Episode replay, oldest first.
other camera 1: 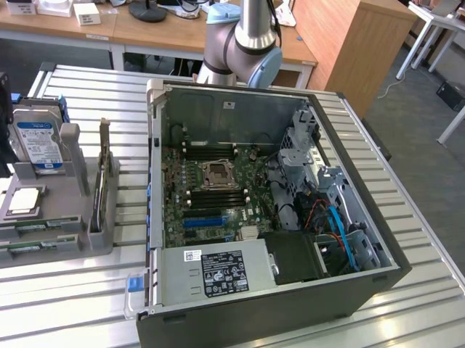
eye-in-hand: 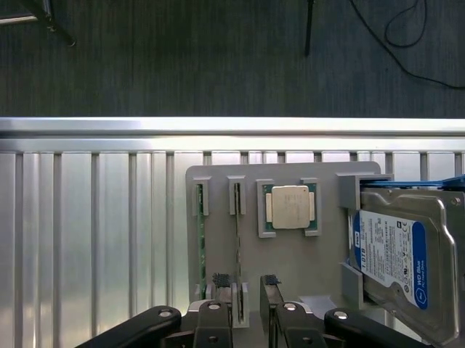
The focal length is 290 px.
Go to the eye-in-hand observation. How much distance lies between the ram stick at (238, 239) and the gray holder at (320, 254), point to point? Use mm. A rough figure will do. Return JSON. {"estimate_mm": 89}
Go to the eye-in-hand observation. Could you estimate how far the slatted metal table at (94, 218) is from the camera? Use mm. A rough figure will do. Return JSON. {"estimate_mm": 302}
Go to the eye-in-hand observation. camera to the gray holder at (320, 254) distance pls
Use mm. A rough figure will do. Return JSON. {"estimate_mm": 301}
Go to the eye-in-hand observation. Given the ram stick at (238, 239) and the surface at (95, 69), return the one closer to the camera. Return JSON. {"estimate": "ram stick at (238, 239)"}
